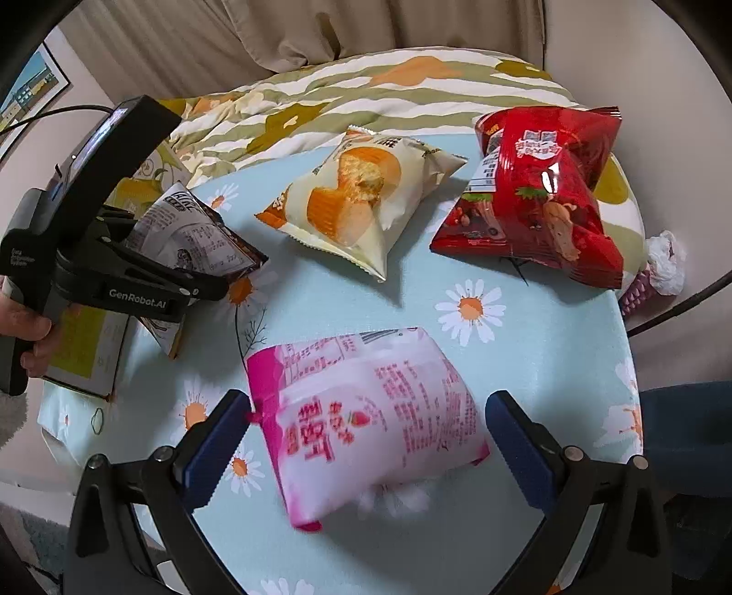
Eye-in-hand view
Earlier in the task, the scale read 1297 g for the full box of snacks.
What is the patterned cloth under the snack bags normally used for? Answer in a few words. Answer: Covering a table
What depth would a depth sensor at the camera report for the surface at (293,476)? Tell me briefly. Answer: Approximately 3.1 inches.
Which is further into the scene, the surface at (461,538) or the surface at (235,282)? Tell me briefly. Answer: I think the surface at (235,282).
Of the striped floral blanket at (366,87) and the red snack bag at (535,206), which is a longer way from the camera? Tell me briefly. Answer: The striped floral blanket is farther.
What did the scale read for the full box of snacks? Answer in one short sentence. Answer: The scale read 1297 g.
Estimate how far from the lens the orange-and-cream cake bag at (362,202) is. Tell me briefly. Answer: Around 5.6 inches.
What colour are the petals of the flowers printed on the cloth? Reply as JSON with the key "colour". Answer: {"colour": "white"}
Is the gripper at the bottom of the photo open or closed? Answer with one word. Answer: Open
